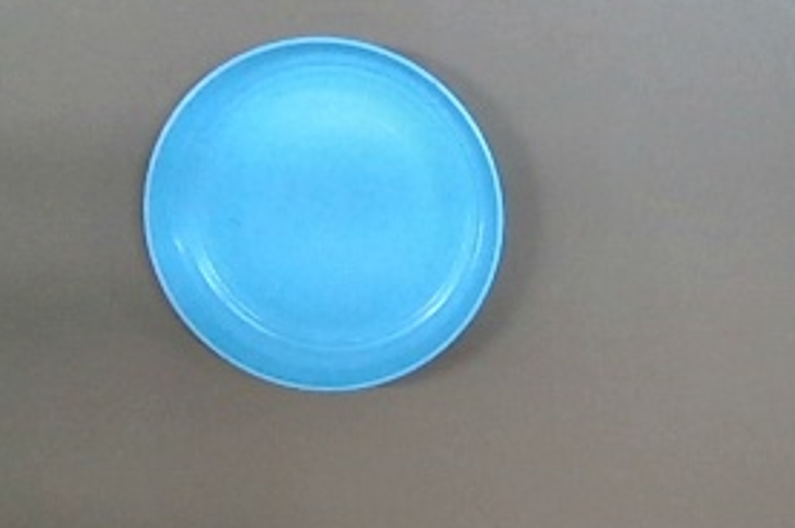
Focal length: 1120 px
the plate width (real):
200 mm
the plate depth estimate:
627 mm
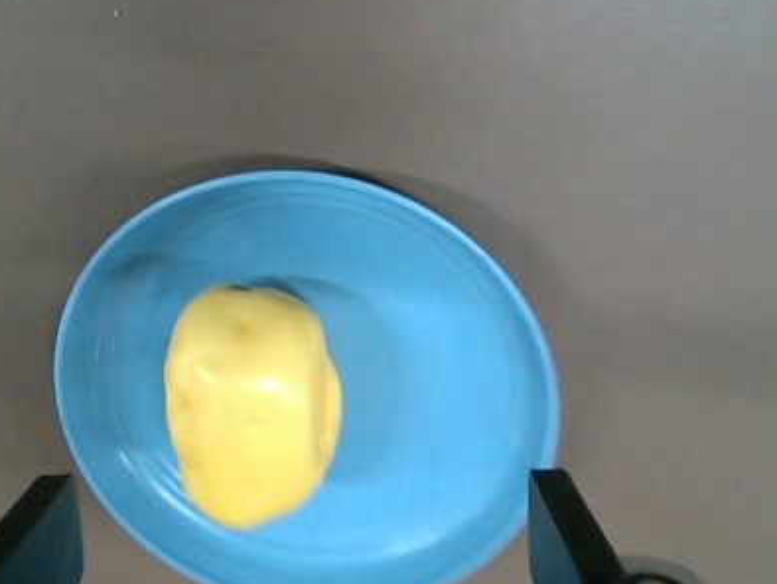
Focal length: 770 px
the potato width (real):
67 mm
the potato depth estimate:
266 mm
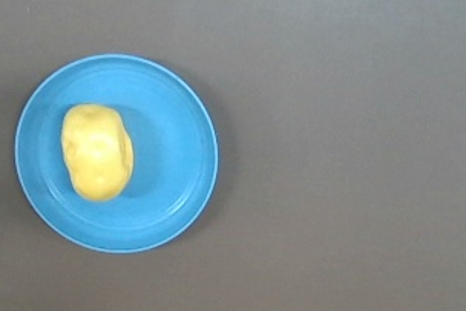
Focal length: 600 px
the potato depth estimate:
539 mm
